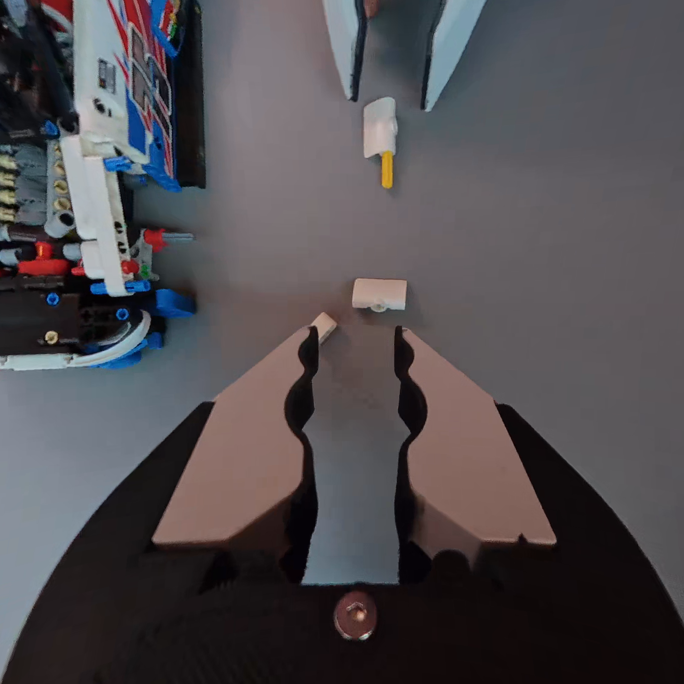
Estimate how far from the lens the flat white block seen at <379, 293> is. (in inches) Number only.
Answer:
6.6
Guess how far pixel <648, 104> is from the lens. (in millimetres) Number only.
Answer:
165
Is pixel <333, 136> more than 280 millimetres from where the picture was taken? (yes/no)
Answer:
no
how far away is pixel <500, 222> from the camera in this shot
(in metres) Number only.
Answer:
0.170
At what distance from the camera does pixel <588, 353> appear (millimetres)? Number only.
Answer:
157
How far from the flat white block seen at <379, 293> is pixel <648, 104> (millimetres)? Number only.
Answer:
147
